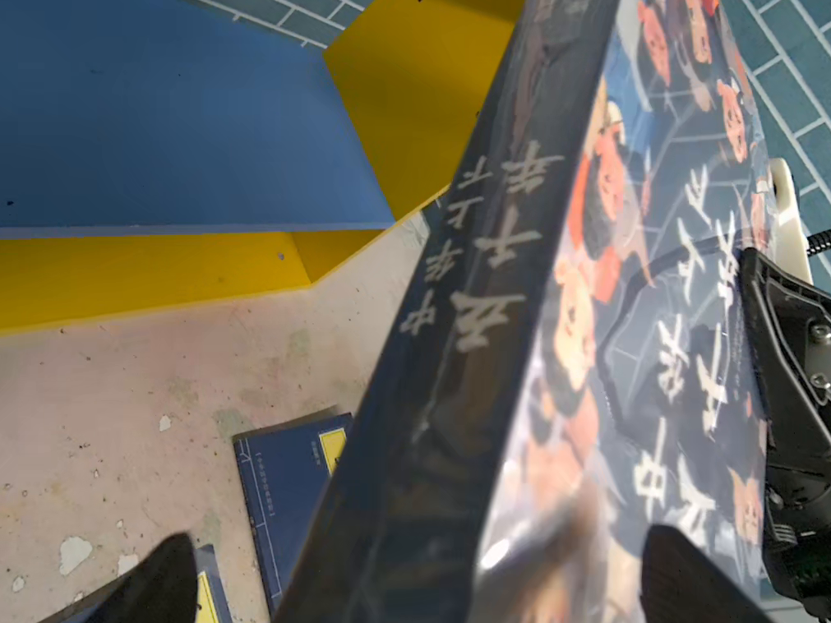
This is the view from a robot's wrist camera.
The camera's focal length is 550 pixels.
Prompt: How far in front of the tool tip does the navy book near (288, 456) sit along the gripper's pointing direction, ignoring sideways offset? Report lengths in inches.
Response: Approx. 11.8 inches.

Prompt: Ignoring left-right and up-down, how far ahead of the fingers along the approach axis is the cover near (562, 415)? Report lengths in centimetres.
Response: 0.5 centimetres or so.

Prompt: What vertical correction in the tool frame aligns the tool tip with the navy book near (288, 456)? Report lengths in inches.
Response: Move 11.8 inches down.

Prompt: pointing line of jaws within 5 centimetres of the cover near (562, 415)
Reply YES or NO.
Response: YES.

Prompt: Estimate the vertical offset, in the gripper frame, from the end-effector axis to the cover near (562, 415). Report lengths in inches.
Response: It's 0.9 inches up.

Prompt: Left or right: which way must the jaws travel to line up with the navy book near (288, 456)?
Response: Left, no doubt.

